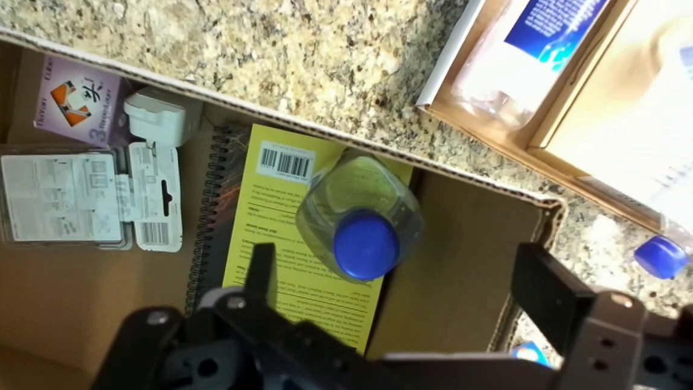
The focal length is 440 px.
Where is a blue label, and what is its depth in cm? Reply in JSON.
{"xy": [530, 60], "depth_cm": 31.9}
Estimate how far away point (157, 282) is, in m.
0.438
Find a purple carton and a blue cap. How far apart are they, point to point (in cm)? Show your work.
Purple carton: pixel (82, 102), depth ≈ 34.5 cm
Blue cap: pixel (365, 243), depth ≈ 19.6 cm
Difference in the image plane ≈ 22.8 cm
Depth difference = 34.5 - 19.6 = 14.9 cm
Distance = √(difference in the image plane² + depth difference²) = √(22.8² + 14.9²) = 27.2 cm
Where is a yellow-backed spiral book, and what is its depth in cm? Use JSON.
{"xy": [289, 254], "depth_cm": 38.5}
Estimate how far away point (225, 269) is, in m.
0.424
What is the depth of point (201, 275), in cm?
42.6
